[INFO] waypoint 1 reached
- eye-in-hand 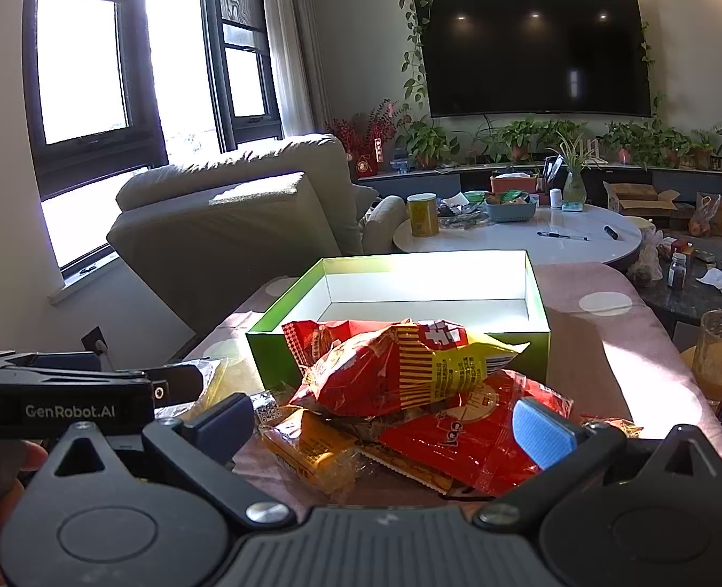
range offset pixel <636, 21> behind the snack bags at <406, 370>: 146 centimeters
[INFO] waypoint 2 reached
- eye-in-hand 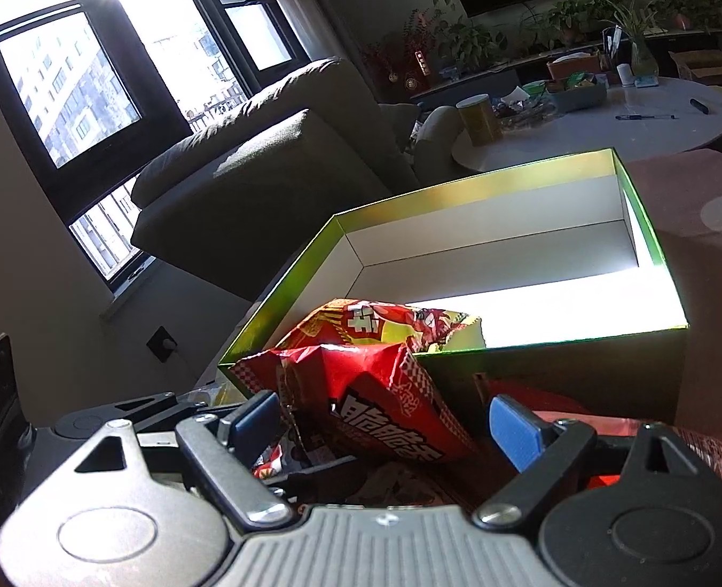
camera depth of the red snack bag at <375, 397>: 15 centimeters
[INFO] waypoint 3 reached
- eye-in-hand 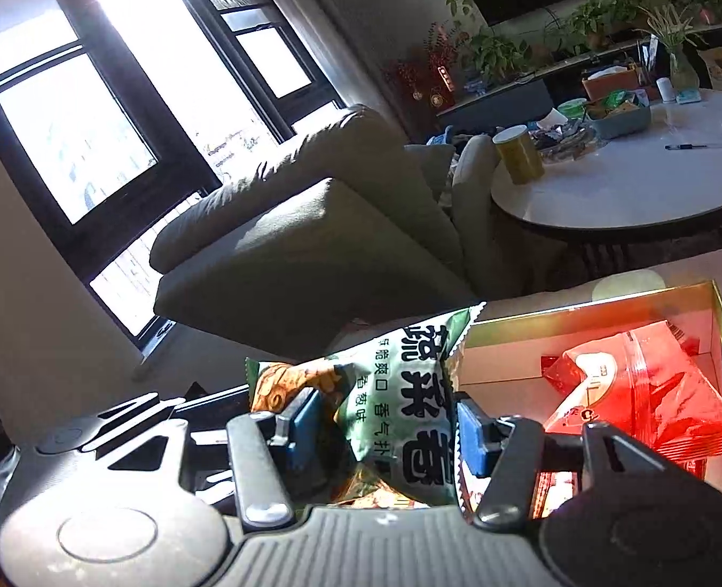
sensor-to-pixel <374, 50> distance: 212 centimeters
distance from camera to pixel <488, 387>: 30 centimeters
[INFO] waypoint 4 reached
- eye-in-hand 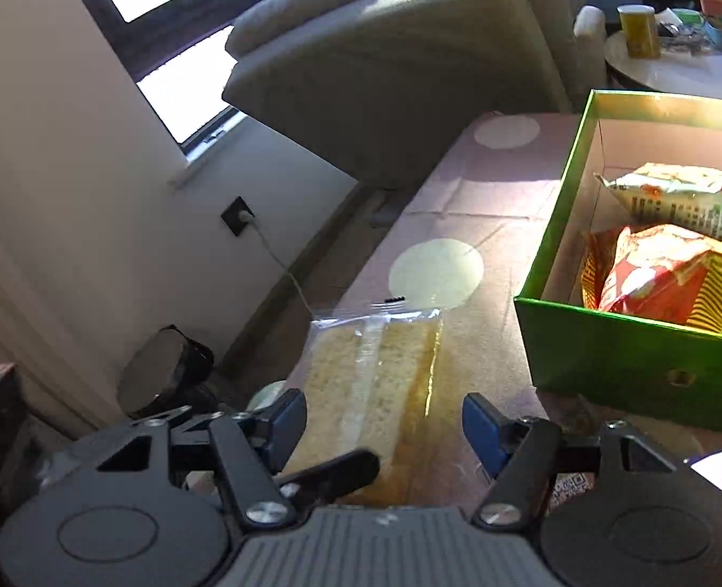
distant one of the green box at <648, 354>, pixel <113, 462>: the green box at <648, 354>
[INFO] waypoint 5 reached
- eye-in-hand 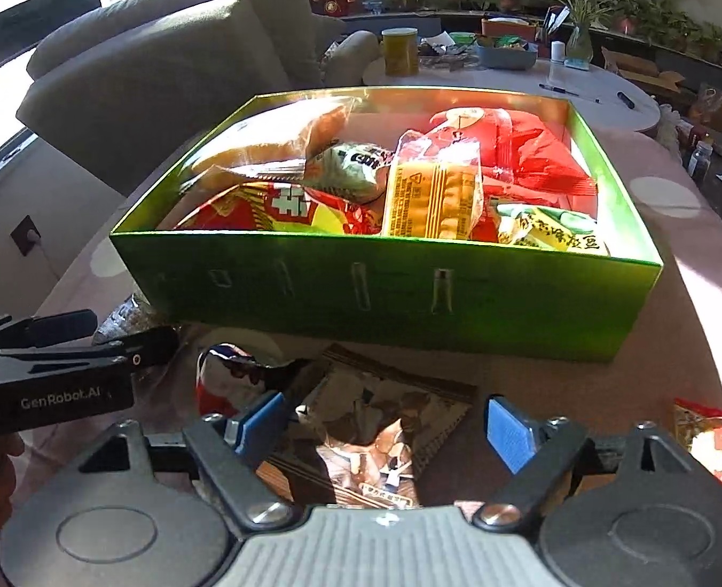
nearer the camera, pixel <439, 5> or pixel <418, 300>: pixel <418, 300>
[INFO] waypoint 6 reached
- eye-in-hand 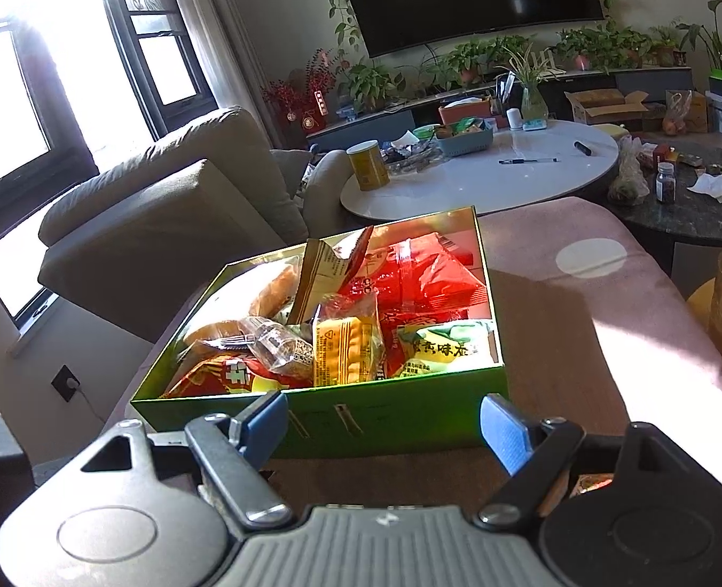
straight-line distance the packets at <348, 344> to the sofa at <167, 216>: 46 centimeters
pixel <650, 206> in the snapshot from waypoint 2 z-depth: 27 centimeters
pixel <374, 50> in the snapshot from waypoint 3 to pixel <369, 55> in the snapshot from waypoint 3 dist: 9 centimeters
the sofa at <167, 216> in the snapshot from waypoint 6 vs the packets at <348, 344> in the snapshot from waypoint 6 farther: the sofa
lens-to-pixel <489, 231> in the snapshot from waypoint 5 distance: 20 centimeters
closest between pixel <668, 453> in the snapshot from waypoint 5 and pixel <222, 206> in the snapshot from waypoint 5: pixel <668, 453> in the snapshot from waypoint 5
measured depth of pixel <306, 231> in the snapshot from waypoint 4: 122 centimeters
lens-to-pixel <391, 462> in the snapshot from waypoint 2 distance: 18 centimeters
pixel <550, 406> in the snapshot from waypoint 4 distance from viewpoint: 17 centimeters
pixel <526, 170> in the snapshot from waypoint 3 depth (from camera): 78 centimeters
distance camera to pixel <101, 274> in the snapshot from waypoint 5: 28 centimeters
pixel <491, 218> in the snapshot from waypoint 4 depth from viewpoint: 28 centimeters
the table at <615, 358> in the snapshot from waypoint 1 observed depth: 32 centimeters
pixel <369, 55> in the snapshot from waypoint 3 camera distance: 207 centimeters
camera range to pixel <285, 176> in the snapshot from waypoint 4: 113 centimeters
